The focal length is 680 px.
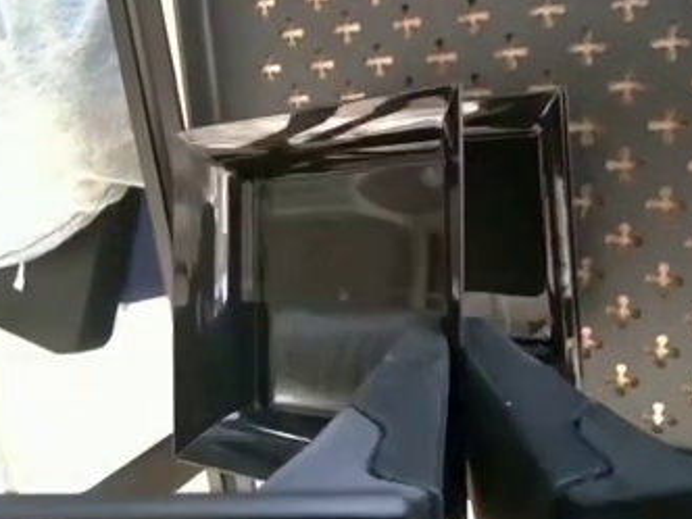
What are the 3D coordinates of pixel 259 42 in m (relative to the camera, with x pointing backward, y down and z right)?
(-0.173, -0.055, -0.022)

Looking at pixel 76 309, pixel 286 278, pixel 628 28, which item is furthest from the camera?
pixel 76 309

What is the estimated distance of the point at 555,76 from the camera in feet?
0.45

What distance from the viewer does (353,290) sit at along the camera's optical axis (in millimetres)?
142

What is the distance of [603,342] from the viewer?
0.477 feet

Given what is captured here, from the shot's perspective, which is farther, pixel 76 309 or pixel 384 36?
pixel 76 309

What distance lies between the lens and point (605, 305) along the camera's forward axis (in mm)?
143

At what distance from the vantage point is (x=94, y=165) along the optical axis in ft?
1.22

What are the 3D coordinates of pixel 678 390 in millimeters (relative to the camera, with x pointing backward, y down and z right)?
(-140, 28, 71)

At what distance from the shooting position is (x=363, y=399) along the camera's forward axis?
77 mm

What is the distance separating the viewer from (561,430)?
0.07 m

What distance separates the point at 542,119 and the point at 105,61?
25.5 centimetres

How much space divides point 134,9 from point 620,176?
0.456 feet

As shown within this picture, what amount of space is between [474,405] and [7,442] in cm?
183.4

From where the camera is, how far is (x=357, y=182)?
14.0cm

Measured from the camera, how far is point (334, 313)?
0.474ft

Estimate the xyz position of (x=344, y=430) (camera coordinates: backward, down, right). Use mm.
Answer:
(-70, 17, 0)

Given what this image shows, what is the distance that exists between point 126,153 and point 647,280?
0.954 feet

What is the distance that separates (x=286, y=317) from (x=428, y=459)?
89mm

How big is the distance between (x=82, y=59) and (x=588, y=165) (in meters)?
0.27

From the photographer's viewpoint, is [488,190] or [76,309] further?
[76,309]

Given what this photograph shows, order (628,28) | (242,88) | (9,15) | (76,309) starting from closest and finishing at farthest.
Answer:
(628,28)
(242,88)
(9,15)
(76,309)

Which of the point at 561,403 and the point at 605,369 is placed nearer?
the point at 561,403
